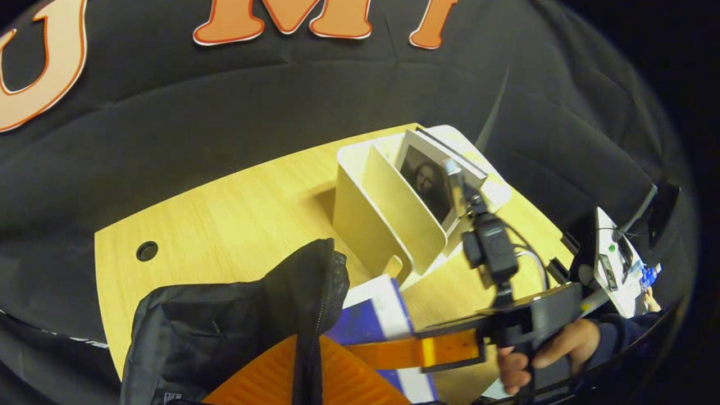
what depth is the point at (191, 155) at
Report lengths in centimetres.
47.7 centimetres
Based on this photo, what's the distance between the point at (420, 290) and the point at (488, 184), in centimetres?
30.0 centimetres
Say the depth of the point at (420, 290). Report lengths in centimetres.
47.8 centimetres
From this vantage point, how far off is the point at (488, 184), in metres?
0.540 metres
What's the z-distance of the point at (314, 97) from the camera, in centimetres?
57.4 centimetres
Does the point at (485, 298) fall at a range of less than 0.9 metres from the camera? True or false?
true
